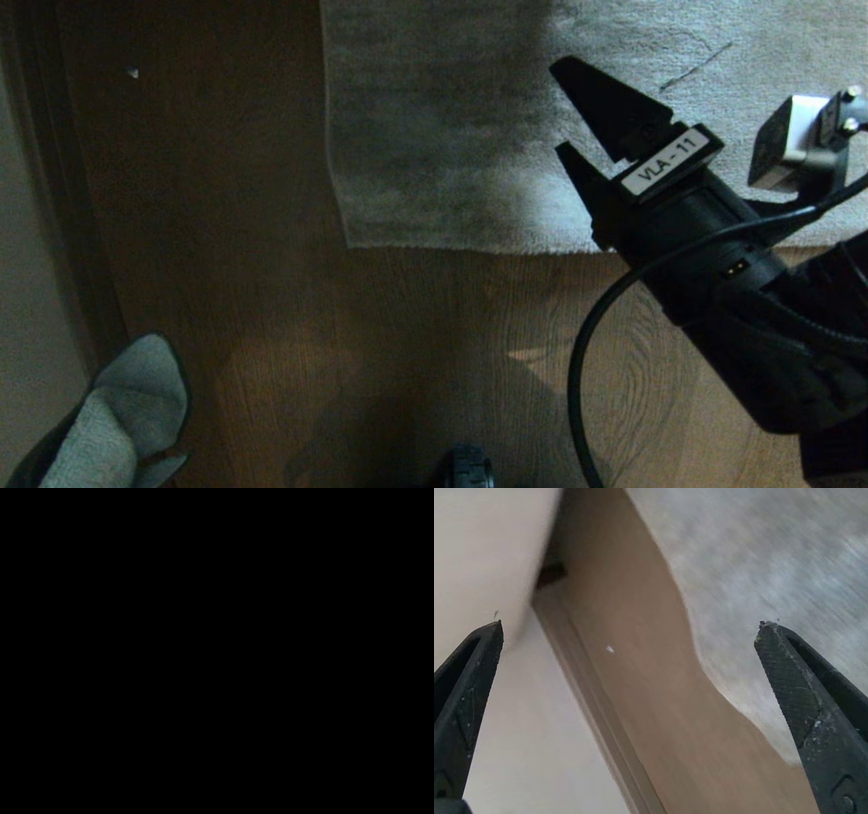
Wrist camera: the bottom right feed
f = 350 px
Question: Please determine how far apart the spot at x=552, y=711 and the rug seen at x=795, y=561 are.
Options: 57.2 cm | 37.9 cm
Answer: 57.2 cm

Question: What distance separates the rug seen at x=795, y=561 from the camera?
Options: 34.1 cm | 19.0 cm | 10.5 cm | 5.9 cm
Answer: 34.1 cm

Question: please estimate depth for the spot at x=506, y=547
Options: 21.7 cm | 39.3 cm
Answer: 39.3 cm

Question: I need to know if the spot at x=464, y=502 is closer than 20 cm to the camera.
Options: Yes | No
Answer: No

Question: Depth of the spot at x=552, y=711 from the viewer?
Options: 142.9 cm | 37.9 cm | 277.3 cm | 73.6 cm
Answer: 73.6 cm

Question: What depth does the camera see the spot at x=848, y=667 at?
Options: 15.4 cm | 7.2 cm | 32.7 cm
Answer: 32.7 cm

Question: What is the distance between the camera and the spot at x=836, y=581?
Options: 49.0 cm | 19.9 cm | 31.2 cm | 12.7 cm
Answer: 31.2 cm

